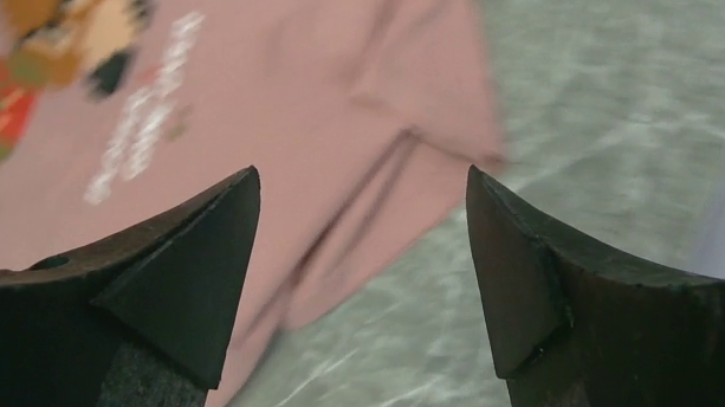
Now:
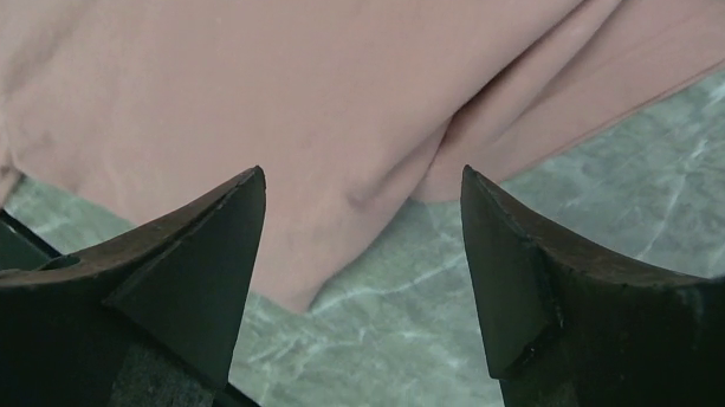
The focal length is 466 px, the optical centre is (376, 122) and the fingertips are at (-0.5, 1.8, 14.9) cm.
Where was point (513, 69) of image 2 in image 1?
[332, 229]
